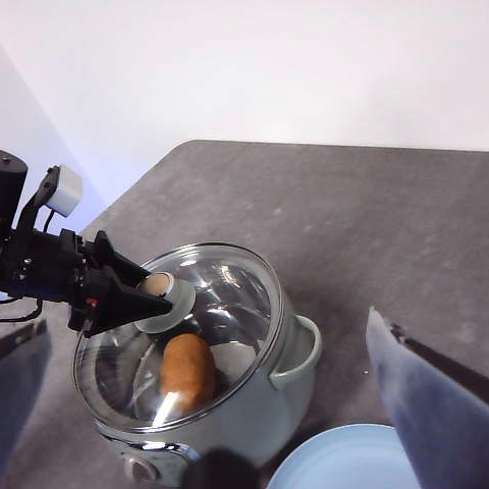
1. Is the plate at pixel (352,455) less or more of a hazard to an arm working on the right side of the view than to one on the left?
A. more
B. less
A.
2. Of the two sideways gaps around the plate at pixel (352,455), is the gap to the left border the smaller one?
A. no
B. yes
A.
